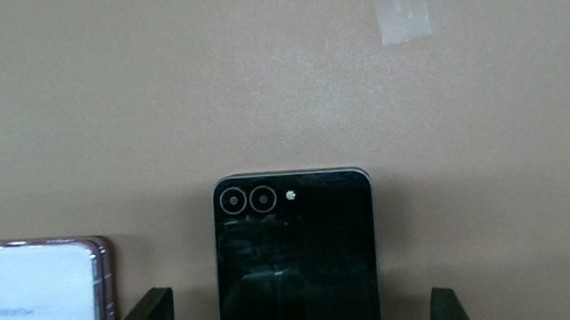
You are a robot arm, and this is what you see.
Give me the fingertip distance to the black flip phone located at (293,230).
2.9 cm
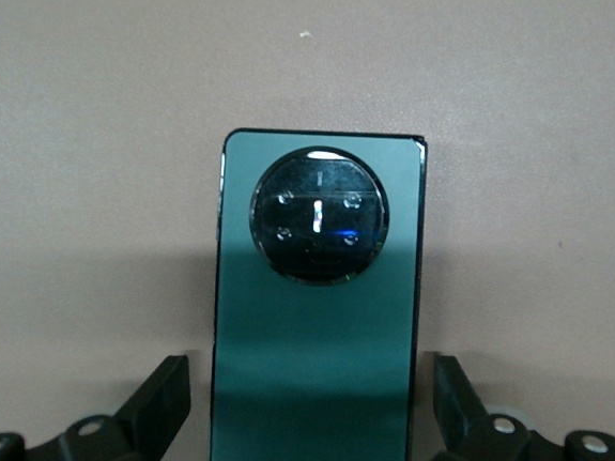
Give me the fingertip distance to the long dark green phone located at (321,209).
6.7 cm
